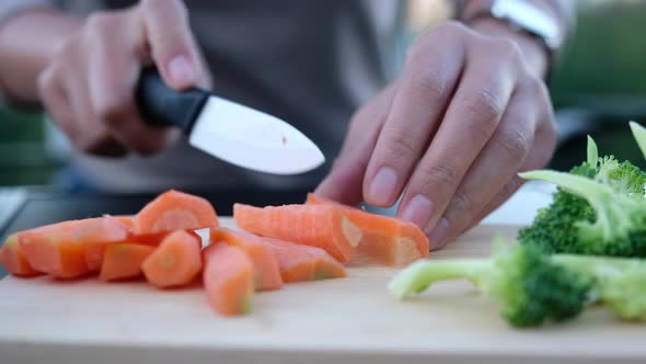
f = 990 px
In terms of distance from the camera, does the spot at [474, 126] exceed the broccoli floret near [507, 284]?
A: Yes
B: No

A

Which is closest to the camera between the sliced carrot near [302, 226] and the kitchen knife near [228, 127]?
A: the kitchen knife
B: the sliced carrot

B

camera to the spot at [147, 224] distance pls
A: 44.6cm
B: 20.0cm
C: 29.8cm

A

Tell which is farther away: the spot at [621, 236] or the spot at [408, 147].
A: the spot at [408, 147]
B: the spot at [621, 236]

A

Judging from the image, how far is the sliced carrot near [302, 226] from the spot at [474, 126]?
A: 5.0cm
B: 10.3cm

B

